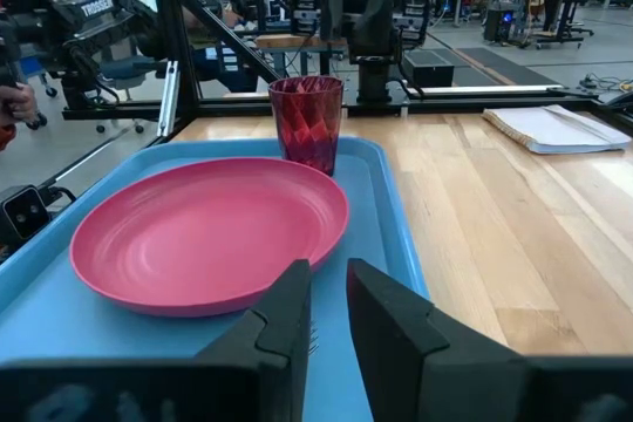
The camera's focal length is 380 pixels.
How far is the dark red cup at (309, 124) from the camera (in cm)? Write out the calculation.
Real span ≈ 7.3 cm
Edges: (276, 122), (339, 126)
Apparent span = √((339 - 276)² + (126 - 122)²) = 63 px
Depth = focal length × real span / apparent span = 380 × 7.3 / 63 = 44.0 cm
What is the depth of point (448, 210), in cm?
40.9
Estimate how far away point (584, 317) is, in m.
0.273
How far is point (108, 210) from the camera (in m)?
0.382
